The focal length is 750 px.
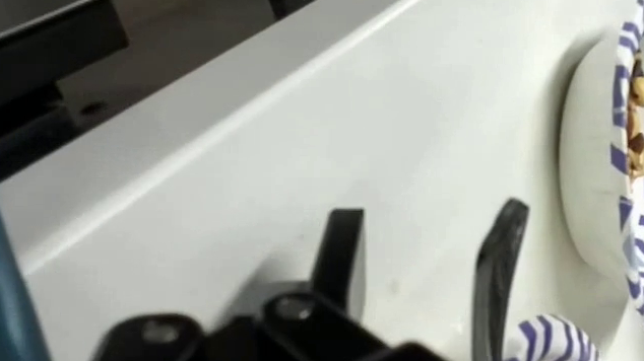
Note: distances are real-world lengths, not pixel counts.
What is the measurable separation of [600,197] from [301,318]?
187 mm

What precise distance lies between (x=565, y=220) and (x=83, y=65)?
0.200 m

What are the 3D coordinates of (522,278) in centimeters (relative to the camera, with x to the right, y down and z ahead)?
(7.6, 3.7, 27.5)

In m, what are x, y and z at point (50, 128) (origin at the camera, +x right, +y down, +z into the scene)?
(-0.071, -0.014, 0.209)

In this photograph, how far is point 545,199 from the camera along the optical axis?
29.1 centimetres

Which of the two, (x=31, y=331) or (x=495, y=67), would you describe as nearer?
(x=31, y=331)

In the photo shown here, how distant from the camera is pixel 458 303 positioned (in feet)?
0.780

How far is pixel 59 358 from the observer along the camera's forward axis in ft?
0.433

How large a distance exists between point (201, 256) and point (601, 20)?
25.7cm

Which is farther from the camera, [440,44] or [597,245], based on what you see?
[597,245]

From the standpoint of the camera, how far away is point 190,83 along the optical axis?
190 mm

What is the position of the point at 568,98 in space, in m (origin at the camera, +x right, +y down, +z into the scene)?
(0.101, -0.033, 0.294)

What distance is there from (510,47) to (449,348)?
0.109 m

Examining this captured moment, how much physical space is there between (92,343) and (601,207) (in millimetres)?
196

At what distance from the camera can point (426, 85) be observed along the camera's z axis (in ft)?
0.716

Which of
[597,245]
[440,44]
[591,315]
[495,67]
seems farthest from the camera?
[591,315]

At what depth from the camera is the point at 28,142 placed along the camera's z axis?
0.204 m

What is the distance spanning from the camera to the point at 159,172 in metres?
0.147

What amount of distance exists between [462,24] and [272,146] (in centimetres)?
9.5

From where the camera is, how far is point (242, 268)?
16.3 centimetres

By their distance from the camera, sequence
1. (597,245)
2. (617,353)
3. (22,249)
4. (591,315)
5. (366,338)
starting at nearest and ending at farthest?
(366,338)
(22,249)
(597,245)
(591,315)
(617,353)

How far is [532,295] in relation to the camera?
282 millimetres

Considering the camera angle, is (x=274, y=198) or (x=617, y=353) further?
(x=617, y=353)
